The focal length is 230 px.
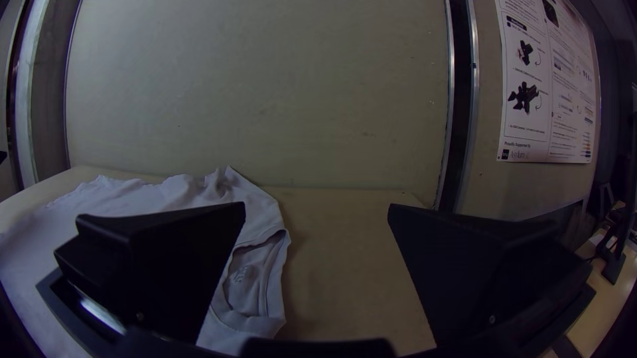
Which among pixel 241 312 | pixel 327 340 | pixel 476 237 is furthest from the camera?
pixel 241 312

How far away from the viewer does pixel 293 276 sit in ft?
0.836

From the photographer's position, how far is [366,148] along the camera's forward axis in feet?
1.853

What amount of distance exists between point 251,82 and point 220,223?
512 millimetres

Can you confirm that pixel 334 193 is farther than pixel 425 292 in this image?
Yes

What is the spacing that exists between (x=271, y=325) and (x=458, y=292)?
170mm

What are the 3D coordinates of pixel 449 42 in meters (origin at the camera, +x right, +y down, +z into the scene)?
(0.371, -0.307, 0.509)

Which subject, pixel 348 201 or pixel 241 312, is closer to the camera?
pixel 241 312

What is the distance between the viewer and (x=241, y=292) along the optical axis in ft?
0.705

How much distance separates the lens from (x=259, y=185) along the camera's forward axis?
0.576 m

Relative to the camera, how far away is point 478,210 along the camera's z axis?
0.598 m

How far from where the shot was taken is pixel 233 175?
1.821 feet

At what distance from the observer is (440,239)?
65mm

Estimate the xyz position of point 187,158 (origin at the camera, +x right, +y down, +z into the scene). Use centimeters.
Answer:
(-36.3, 2.1, 56.5)

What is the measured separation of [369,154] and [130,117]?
29.00 inches

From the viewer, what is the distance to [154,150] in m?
0.561

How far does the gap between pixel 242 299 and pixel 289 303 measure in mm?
53

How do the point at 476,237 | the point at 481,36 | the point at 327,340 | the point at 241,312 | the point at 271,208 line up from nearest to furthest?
the point at 476,237
the point at 327,340
the point at 241,312
the point at 271,208
the point at 481,36

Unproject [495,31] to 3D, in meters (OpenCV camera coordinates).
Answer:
(0.569, -0.382, 0.481)

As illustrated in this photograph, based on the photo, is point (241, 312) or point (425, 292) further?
point (241, 312)

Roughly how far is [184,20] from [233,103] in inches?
12.30

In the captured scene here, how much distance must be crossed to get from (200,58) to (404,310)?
67.8 cm

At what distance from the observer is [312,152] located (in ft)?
1.850
